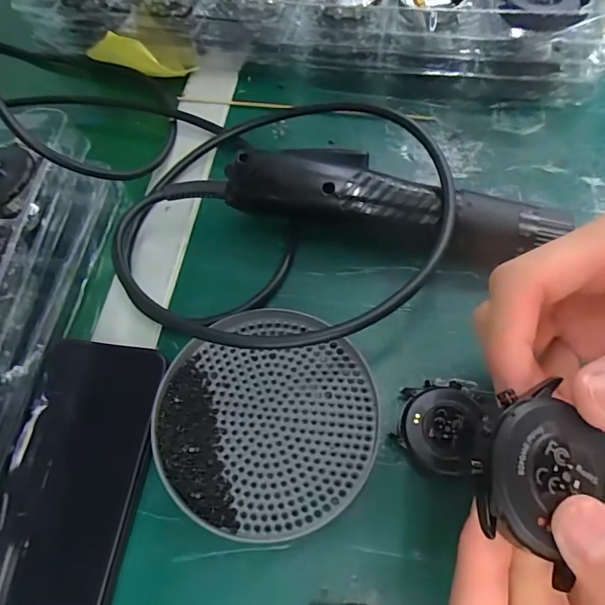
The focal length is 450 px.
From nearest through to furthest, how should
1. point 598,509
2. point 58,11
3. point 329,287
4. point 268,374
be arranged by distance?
1. point 598,509
2. point 268,374
3. point 329,287
4. point 58,11

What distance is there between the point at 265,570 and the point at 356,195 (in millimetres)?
200

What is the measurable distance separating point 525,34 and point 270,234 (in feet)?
0.686

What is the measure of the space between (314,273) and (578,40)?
221 mm

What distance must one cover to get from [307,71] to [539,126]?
0.568 ft

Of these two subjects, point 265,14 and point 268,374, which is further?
point 265,14

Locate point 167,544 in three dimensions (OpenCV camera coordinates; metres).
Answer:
(-0.066, 0.118, 0.220)

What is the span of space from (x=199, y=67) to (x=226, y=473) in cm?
30.7

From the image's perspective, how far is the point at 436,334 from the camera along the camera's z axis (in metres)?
0.262

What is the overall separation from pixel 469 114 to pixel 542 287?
0.227 metres

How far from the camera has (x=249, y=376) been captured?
24.8 cm

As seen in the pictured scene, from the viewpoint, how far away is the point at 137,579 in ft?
0.704

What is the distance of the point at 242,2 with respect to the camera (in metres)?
0.321

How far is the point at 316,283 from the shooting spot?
28.0cm

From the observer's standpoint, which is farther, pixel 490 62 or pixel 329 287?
pixel 490 62

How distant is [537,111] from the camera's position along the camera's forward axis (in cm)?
32.1

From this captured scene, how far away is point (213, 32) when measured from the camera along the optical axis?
1.109 feet

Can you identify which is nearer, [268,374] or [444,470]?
[444,470]

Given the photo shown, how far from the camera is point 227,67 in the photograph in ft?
1.165

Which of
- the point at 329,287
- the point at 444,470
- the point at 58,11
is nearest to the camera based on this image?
the point at 444,470

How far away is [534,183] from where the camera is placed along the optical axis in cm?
30.1

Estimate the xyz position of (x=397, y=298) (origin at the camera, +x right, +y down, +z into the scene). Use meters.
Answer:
(0.046, -0.002, 0.221)

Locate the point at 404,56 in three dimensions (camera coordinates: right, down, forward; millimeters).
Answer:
(72, -173, 319)
